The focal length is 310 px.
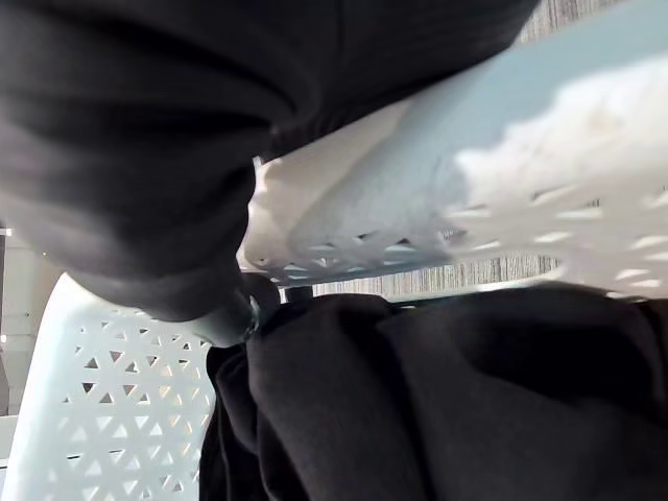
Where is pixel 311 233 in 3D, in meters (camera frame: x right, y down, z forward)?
(-0.004, -0.008, 0.087)

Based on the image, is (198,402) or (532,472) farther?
(198,402)

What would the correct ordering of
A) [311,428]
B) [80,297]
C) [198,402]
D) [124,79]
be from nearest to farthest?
[124,79]
[311,428]
[80,297]
[198,402]

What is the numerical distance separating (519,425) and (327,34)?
9.3cm

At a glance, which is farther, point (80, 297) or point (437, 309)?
point (80, 297)

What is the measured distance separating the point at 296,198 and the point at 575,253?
0.070 meters

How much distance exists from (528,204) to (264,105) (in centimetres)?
5.4

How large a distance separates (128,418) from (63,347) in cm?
4.8

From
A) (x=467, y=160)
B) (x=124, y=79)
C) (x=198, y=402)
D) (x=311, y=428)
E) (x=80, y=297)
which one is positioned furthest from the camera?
(x=198, y=402)

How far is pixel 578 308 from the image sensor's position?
0.280ft

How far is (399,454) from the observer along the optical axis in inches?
3.16

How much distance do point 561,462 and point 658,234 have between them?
0.056m

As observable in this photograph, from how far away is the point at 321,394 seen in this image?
8.5 centimetres

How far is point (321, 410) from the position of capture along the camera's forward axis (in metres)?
0.084

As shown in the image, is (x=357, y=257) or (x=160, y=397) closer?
(x=357, y=257)

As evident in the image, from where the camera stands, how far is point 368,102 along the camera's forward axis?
0.203 ft

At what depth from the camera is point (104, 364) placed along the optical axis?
0.474 feet

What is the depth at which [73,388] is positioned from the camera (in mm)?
135

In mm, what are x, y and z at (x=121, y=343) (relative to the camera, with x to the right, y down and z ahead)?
(-95, 38, 148)

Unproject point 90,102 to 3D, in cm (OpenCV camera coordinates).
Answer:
(-2.8, -1.9, 3.7)

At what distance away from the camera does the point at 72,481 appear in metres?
0.133

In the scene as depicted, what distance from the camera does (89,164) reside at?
4.2cm

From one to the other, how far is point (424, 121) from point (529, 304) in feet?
0.200
